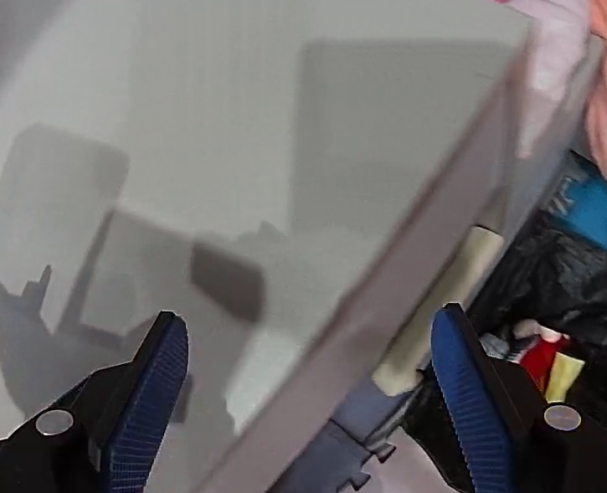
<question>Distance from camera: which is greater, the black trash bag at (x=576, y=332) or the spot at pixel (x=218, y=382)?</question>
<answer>The black trash bag at (x=576, y=332).</answer>
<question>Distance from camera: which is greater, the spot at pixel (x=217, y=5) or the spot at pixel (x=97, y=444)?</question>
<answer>The spot at pixel (x=217, y=5).</answer>
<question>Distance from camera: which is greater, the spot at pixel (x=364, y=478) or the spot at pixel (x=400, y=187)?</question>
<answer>The spot at pixel (x=364, y=478).</answer>
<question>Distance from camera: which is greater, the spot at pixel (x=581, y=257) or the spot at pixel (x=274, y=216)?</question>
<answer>The spot at pixel (x=581, y=257).</answer>
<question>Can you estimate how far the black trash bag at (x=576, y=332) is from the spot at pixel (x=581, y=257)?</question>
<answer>~10.7 centimetres.</answer>
